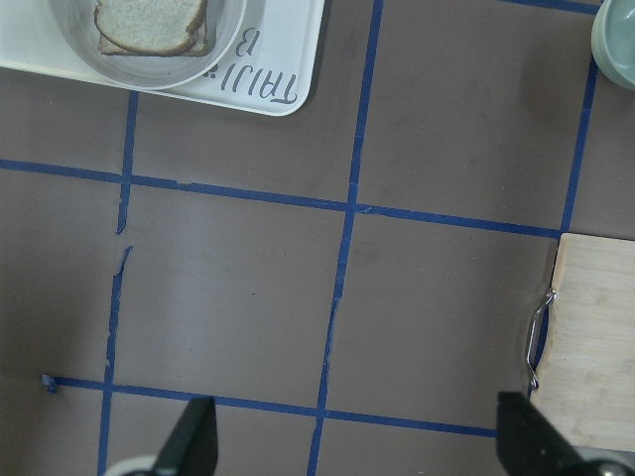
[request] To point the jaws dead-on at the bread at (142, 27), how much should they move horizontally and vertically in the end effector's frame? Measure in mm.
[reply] It's 183 mm left and 227 mm up.
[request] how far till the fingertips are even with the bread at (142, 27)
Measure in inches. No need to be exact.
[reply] Around 12 in to go.
